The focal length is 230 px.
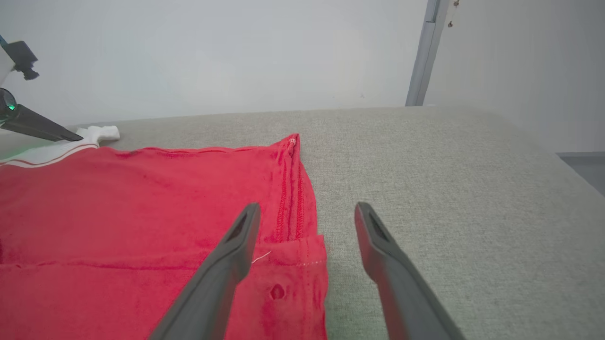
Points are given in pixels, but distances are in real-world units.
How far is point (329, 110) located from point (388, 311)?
0.316m

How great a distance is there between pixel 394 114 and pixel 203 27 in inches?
15.70

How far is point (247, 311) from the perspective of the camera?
13.9cm

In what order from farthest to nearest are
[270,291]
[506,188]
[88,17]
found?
1. [88,17]
2. [506,188]
3. [270,291]

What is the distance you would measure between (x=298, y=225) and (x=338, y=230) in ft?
0.107

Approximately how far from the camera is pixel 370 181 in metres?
0.232

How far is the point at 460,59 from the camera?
507mm

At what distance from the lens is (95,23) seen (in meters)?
0.436

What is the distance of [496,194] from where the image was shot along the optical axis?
0.705 feet

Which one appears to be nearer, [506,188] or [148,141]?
[506,188]

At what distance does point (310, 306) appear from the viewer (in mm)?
141

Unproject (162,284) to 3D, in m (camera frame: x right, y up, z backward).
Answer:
(-0.100, -0.084, -0.165)

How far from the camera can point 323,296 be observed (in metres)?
0.148

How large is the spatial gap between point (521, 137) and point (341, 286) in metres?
0.311

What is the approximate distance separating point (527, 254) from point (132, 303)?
0.953 feet

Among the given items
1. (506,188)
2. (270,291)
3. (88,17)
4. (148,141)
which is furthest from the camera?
(88,17)

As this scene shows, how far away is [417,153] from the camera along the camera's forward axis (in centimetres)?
26.6

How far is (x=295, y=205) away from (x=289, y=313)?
0.088 m

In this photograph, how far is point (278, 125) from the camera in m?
0.327

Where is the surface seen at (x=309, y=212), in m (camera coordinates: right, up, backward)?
(0.006, -0.039, -0.204)

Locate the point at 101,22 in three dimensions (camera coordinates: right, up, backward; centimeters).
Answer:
(-39.3, 28.5, -43.6)
